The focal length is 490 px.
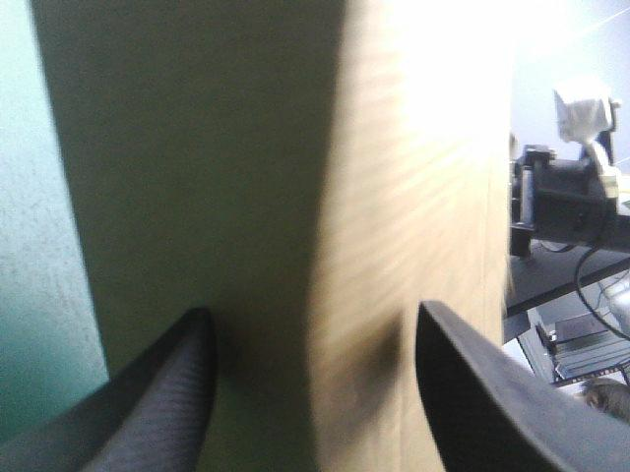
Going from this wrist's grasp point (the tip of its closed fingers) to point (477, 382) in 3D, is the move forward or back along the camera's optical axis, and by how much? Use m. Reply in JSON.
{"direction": "back", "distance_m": 0.039}

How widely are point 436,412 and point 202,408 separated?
0.163 feet

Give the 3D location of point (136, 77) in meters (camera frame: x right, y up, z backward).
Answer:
(-0.040, 0.031, -0.112)

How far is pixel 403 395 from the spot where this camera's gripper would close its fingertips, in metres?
0.04

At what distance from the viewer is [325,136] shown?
9.3 cm

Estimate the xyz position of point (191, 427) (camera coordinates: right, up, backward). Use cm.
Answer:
(-2.4, -4.3, -9.7)

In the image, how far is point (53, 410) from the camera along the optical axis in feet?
1.12

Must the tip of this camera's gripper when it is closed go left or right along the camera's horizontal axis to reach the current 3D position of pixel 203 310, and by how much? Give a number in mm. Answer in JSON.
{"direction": "left", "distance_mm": 26}

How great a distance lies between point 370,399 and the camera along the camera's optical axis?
0.12 m

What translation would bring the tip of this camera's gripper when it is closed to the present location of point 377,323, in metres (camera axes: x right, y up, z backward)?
(0.014, 0.005, 0.003)

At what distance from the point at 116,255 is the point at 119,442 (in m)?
0.07

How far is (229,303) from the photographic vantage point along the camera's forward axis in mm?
113

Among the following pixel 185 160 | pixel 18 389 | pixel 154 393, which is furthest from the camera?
pixel 18 389

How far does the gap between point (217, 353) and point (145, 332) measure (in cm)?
2.6

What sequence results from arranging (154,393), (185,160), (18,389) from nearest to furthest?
(154,393), (185,160), (18,389)

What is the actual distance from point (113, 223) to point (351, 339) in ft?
0.22

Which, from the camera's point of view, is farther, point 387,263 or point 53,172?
point 53,172

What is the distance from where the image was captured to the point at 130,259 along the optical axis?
0.414 feet

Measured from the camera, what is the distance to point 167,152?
0.367ft

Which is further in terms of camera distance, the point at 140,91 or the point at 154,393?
the point at 140,91

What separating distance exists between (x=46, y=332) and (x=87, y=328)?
34 millimetres

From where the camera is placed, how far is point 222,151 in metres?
0.10

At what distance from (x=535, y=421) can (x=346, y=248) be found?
47 mm

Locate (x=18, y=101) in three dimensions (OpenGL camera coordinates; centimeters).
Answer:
(-25.2, 9.5, -42.3)

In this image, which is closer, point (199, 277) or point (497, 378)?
point (497, 378)

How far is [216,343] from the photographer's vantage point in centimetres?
11.5

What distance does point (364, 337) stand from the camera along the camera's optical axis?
0.375 ft
